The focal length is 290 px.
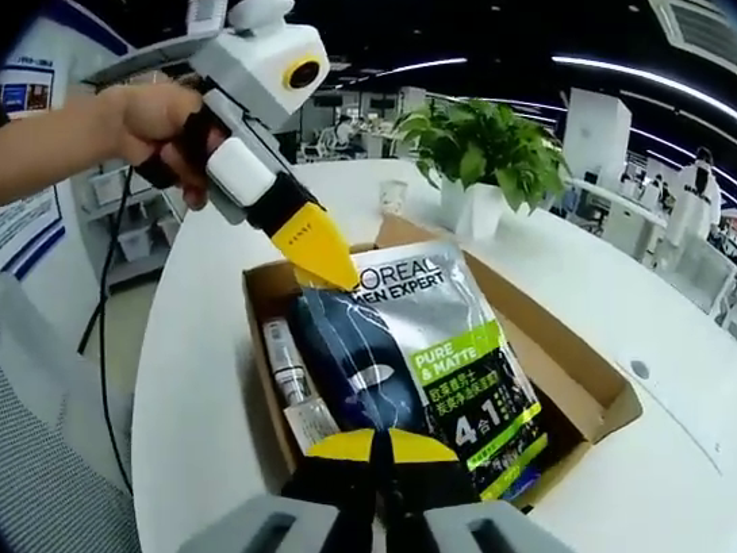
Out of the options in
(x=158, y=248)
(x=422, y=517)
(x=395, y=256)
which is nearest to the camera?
(x=422, y=517)

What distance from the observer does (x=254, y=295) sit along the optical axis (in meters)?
0.288

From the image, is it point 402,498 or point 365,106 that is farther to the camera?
point 365,106

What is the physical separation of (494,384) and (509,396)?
0.54 inches

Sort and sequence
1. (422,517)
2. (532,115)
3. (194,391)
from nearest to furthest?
1. (422,517)
2. (194,391)
3. (532,115)

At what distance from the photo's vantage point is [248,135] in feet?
0.392

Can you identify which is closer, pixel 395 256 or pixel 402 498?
pixel 402 498

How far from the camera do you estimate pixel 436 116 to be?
20.65 inches

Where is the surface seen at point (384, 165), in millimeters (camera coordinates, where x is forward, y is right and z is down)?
(1459, 83, -599)

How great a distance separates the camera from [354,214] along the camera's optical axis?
0.697 metres

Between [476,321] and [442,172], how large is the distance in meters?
0.472

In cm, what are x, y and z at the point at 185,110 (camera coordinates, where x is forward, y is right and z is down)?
(11.2, -9.9, -9.2)

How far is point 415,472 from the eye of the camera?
70 millimetres

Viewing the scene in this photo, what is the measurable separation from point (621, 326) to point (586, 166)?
5.195 m

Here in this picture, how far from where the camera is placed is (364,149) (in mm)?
5238

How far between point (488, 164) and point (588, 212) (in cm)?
400.7

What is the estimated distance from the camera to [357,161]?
5.053 feet

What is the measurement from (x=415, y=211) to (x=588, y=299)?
480mm

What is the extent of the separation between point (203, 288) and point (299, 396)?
28.8cm

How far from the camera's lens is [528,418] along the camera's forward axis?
0.460 feet

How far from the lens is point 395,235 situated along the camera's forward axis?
0.342 m

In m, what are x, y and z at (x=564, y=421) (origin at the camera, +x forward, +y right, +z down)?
(0.130, 0.122, 0.088)

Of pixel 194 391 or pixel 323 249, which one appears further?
pixel 194 391
